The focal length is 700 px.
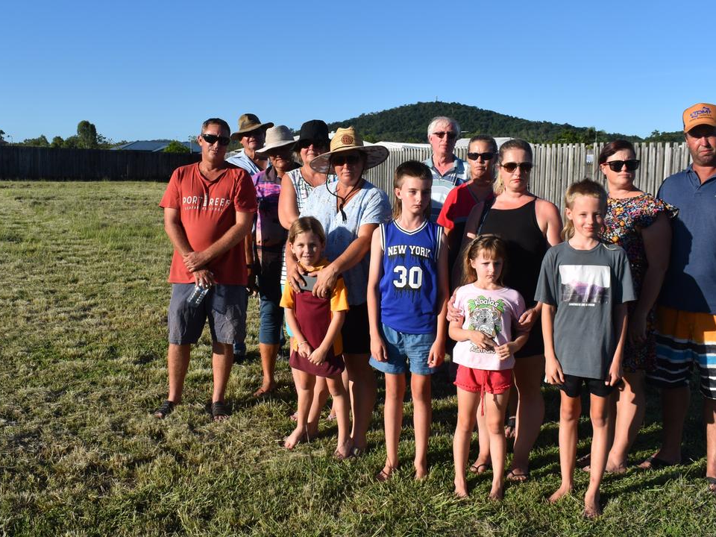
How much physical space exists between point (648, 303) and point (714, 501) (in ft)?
3.31

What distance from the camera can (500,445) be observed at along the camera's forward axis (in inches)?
134

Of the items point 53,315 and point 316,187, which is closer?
point 316,187

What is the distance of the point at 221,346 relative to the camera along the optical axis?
464cm

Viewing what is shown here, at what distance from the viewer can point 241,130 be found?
5.75m

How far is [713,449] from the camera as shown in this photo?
358 cm

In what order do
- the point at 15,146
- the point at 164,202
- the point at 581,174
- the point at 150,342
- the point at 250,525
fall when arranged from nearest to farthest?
1. the point at 250,525
2. the point at 164,202
3. the point at 150,342
4. the point at 581,174
5. the point at 15,146

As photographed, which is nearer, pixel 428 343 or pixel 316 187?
pixel 428 343

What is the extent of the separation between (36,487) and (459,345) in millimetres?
2216

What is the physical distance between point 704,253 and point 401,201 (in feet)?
4.91

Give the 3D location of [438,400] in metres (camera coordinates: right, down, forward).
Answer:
(0.58, 0.94, 5.03)

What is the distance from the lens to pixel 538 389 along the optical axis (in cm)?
368

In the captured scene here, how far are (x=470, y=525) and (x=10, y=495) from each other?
86.2 inches

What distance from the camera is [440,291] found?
11.6 ft

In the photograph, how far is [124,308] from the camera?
25.3 ft

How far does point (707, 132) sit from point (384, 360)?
6.40 feet

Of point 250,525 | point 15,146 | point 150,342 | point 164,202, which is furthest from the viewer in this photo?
point 15,146

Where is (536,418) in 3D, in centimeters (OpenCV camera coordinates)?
(93, 78, 366)

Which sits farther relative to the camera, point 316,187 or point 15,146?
point 15,146

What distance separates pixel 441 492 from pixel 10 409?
114 inches

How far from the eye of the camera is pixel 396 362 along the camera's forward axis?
3608mm

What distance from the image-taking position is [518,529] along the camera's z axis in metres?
3.15

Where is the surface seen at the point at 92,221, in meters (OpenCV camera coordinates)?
(-5.77, -1.03, 15.22)
